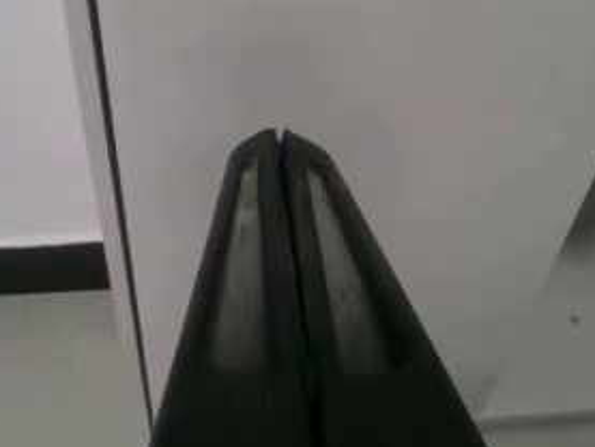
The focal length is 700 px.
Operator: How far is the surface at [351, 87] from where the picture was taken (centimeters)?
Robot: 30.9 cm
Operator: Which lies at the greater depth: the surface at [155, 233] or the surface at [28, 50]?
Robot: the surface at [28, 50]
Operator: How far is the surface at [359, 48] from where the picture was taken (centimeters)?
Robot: 29.5 cm
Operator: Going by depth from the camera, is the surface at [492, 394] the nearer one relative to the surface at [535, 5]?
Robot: no
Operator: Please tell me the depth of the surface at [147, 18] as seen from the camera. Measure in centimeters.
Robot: 26.1 cm
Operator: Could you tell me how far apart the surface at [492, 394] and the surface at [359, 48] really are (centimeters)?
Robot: 39.0 cm
